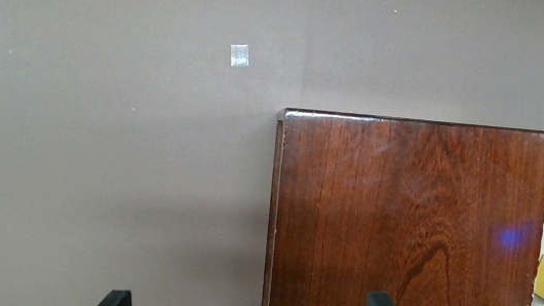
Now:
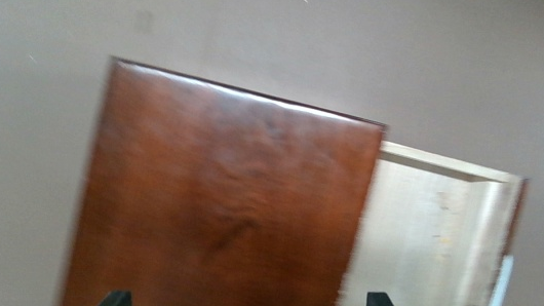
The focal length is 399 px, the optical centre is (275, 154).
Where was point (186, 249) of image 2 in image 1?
[383, 281]
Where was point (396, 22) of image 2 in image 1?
[484, 18]
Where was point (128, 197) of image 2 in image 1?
[322, 242]
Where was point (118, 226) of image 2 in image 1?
[315, 271]
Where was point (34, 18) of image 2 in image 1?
[130, 70]
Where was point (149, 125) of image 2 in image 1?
[332, 170]
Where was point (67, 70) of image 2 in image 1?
[170, 116]
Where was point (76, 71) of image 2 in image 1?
[180, 116]
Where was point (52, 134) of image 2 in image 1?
[166, 182]
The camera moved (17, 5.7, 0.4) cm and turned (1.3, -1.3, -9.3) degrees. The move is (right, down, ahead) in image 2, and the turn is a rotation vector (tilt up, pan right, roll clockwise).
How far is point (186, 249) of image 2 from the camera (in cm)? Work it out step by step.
Match in image 1: (383, 281)
Lens distortion: small
With the camera's turn undone = (383, 281) rotated by (-1.3, 1.3, 9.3) degrees = (371, 309)
Disparity in x = 371 - 186 = 185 px
Pixels from centre = 371 - 275 = 96 px
Depth = (focal length · move right - pixels from centre · move ahead) / disparity = (399 · 17 - 96 · 0.4) / 185 = (6783 - 38.4) / 185 = 6744.6 / 185 = 36.5 cm
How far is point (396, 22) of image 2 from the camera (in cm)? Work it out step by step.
Match in image 1: (484, 18)
Lens distortion: small
With the camera's turn undone = (484, 18) rotated by (-1.3, 1.3, 9.3) degrees = (513, 63)
Disparity in x = 513 - 396 = 117 px
Pixels from centre = 513 - 275 = 238 px
Depth = (focal length · move right - pixels from centre · move ahead) / disparity = (399 · 17 - 238 · 0.4) / 117 = (6783 - 95.2) / 117 = 6687.8 / 117 = 57.2 cm
